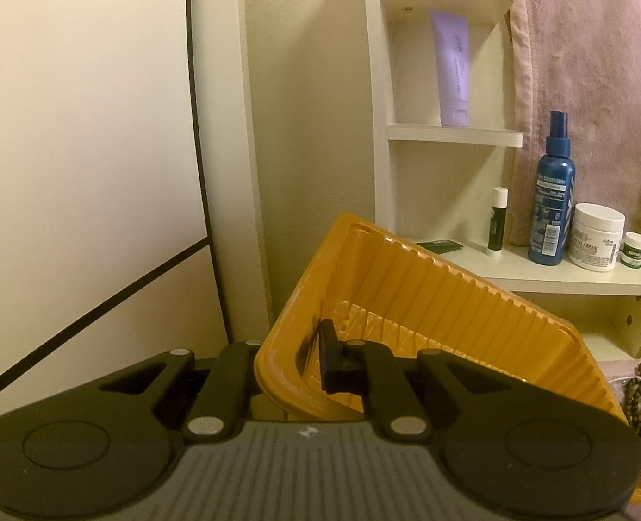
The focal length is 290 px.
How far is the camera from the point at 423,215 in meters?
0.446

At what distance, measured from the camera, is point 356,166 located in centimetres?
53.9

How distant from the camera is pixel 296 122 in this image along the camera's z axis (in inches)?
21.33

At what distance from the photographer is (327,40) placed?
450 millimetres

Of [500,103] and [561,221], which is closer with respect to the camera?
[561,221]

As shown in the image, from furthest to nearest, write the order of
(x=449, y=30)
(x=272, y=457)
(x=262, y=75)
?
(x=262, y=75), (x=449, y=30), (x=272, y=457)

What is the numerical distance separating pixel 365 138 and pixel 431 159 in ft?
0.488

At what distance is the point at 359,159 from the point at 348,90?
0.434 ft

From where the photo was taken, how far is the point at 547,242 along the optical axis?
0.273 meters

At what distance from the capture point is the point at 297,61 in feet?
1.597

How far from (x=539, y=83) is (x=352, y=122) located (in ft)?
1.107

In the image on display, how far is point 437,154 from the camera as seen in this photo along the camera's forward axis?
16.04 inches

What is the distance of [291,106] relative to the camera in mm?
532

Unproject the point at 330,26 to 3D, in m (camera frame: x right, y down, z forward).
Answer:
(0.021, -0.435, 0.435)

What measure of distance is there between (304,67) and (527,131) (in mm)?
410

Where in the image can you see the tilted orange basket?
[455, 301]

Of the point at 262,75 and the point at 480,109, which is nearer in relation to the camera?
the point at 480,109

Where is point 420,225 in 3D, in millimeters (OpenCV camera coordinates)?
(158, -55, 454)
